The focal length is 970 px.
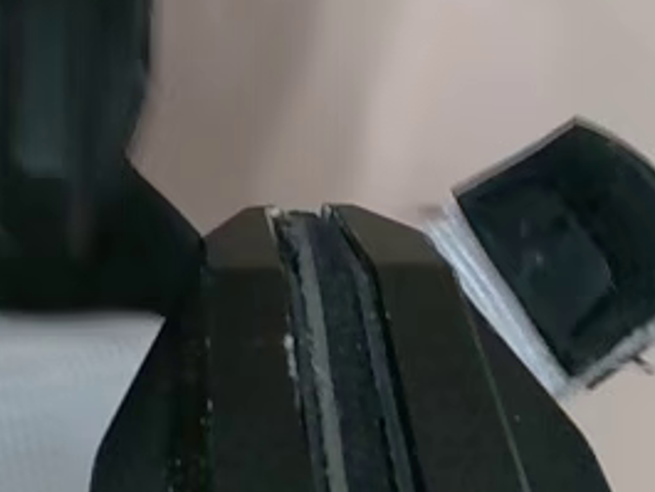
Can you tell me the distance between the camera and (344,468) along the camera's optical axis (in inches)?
2.48

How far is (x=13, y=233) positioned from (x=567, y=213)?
0.253 feet

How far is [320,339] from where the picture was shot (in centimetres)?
7.1

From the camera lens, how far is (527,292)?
13.8 cm

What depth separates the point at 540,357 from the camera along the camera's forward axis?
0.14m

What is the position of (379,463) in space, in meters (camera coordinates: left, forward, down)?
(-0.003, 0.064, 0.014)

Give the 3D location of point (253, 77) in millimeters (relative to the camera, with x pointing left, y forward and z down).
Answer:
(14, 180, -32)

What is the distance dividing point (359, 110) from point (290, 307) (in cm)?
12.1

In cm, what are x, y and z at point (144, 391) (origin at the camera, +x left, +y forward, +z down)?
(1.3, 7.0, 1.0)

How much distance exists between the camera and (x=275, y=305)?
7.2 cm

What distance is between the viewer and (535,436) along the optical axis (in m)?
0.07

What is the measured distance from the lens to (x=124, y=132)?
115 mm

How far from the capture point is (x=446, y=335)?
7.3cm

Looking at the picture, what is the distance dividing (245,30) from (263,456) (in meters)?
0.13

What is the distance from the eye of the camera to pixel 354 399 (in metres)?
0.07
